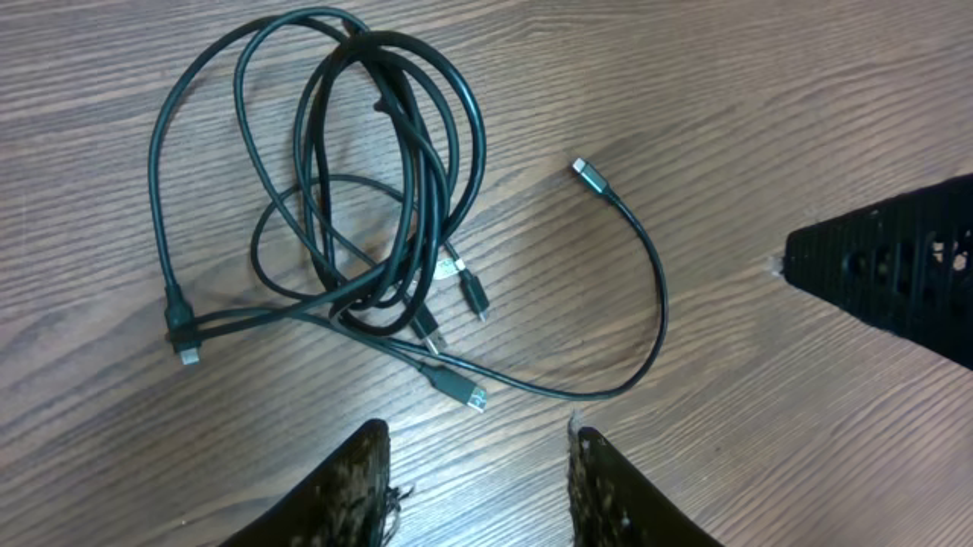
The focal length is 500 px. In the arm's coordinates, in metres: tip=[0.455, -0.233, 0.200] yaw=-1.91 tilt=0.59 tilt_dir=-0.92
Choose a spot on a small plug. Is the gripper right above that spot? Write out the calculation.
Small plug: at (447, 380)
Going straight down, the gripper lands at: (367, 341)
Offset right in the picture ≈ 0.047 m
Offset up in the picture ≈ -0.025 m
Picture right, in the arm's axes = (cos(yaw), sin(yaw)) = (cos(-1.91), sin(-1.91)) = (-0.333, -0.943)
Picture up, in the arm's axes = (-sin(yaw), cos(yaw)) = (0.943, -0.333)
Move = offset right × picture right + offset up × picture up = 0.047 × (-0.333, -0.943) + (-0.025) × (0.943, -0.333) = (-0.039, -0.036) m
Goal = tip + move = (0.455, -0.233) + (-0.039, -0.036) = (0.416, -0.269) m
Distance to move = √((-0.039)² + (-0.036)²) = 0.053 m
Lined up (within 0.02 m)? 0.053 ≥ 0.02, so no
